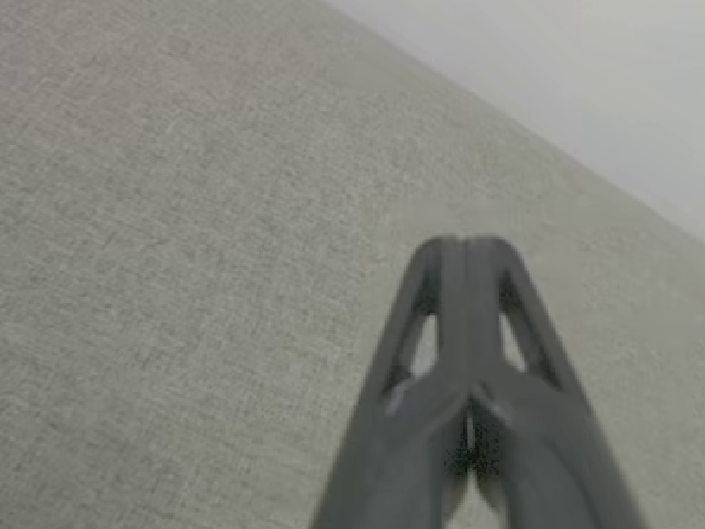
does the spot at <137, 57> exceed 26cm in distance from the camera yes
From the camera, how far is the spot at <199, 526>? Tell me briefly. Approximately 21.9cm.
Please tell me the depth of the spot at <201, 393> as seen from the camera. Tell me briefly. 24.0cm from the camera.
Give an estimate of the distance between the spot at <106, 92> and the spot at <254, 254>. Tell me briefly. 8.3cm or so.
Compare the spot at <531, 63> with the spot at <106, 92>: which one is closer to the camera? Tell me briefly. Pretty sure it's the spot at <106, 92>.
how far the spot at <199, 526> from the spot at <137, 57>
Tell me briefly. Looks like 18.4cm.
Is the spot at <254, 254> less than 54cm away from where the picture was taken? yes
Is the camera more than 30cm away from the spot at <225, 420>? no
